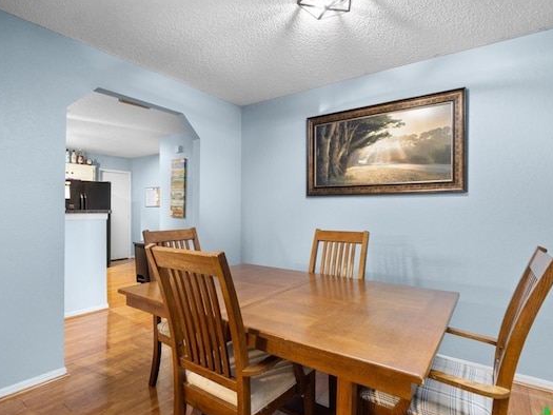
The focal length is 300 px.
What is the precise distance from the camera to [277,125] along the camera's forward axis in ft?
10.8

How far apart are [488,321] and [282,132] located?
2494 mm

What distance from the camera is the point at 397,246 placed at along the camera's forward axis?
2.48 m

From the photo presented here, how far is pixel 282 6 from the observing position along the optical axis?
1821 mm

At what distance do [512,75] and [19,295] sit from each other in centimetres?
364

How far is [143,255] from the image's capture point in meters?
4.44

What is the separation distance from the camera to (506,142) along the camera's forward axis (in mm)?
2050

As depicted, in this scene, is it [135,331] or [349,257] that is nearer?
[349,257]

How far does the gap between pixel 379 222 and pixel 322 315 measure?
1.55 meters

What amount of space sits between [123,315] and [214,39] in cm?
293

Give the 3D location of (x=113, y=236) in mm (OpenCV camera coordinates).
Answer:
(-3610, 652, 6900)

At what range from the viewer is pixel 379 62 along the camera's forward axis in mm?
2448

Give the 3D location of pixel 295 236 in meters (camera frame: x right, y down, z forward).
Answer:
(0.21, 0.31, 3.14)

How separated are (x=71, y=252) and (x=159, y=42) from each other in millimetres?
2395

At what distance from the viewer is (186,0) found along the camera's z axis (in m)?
1.81

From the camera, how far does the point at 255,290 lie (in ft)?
5.43

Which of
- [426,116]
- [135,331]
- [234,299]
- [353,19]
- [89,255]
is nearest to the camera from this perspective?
[234,299]

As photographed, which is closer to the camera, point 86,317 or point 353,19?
point 353,19

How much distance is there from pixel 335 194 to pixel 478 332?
157 centimetres

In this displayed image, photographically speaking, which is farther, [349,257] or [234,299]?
[349,257]

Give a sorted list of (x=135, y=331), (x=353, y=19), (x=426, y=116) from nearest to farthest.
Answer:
1. (x=353, y=19)
2. (x=426, y=116)
3. (x=135, y=331)

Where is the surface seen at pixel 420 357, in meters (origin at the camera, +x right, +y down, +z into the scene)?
(0.44, 0.45, 0.88)

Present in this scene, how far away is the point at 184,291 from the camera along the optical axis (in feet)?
4.02
